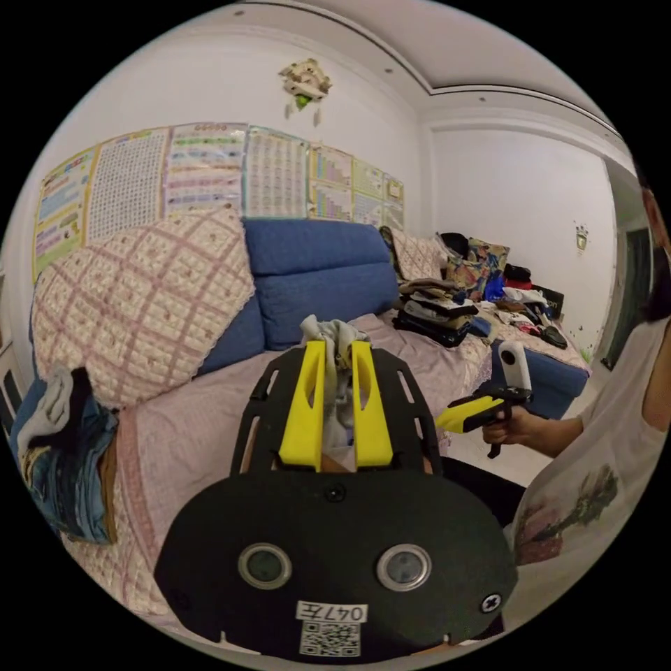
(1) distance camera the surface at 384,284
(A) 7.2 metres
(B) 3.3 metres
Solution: (B)
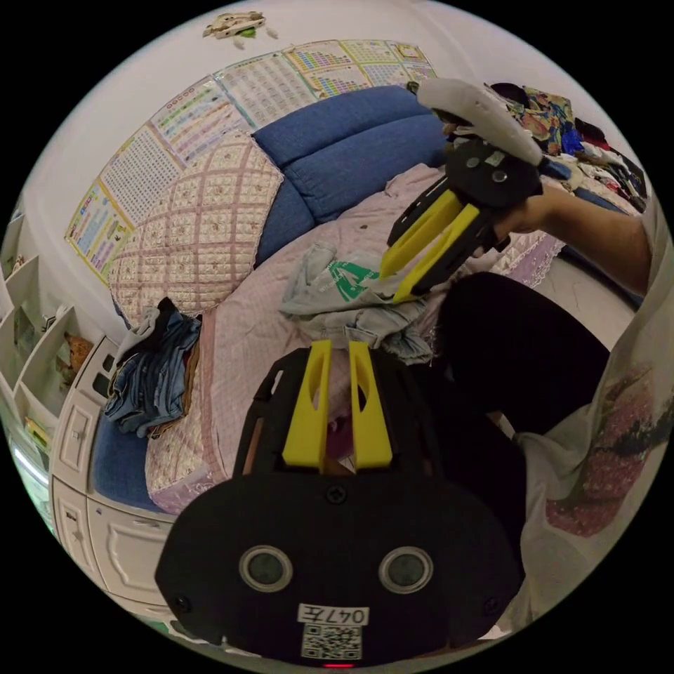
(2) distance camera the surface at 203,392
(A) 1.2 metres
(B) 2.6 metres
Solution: (A)
